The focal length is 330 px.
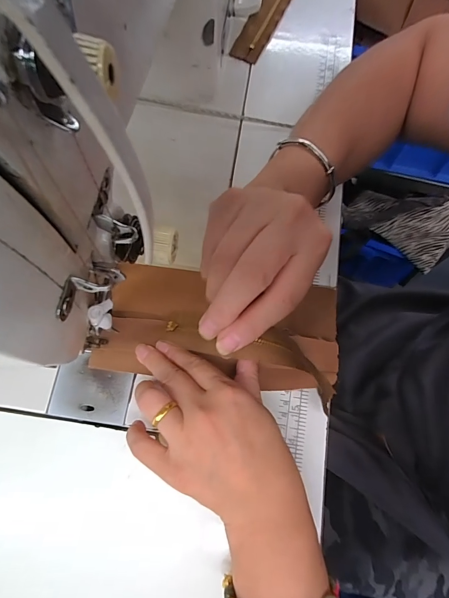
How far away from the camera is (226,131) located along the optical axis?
369mm

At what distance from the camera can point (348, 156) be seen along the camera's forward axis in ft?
0.970

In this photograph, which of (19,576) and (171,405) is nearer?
(171,405)

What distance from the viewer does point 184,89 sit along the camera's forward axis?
0.353 m

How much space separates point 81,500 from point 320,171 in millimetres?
484

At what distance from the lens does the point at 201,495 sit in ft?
0.654

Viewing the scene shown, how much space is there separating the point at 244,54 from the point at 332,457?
462 mm

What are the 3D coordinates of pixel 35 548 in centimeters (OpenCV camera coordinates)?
(-22.4, 29.7, 35.0)

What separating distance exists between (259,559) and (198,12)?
0.405 m

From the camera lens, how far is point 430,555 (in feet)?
1.042

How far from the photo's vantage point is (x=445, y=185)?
0.678 meters

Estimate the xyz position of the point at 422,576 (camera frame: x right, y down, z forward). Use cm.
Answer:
(21.0, 29.6, 31.7)

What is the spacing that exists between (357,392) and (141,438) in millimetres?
343

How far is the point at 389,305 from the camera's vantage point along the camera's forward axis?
1.547 feet

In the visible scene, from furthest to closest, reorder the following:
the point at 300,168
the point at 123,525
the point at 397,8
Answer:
the point at 397,8, the point at 123,525, the point at 300,168

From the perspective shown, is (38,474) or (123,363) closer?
(123,363)

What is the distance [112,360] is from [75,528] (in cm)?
28.7

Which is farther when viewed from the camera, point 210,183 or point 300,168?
point 210,183

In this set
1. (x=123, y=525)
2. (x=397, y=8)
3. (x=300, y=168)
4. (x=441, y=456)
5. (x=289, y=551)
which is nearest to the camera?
(x=289, y=551)

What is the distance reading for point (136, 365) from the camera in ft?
0.896

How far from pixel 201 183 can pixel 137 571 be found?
464mm

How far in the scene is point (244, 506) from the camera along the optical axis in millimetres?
192

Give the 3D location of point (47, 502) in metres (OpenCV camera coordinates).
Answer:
(-0.232, 0.268, 0.394)
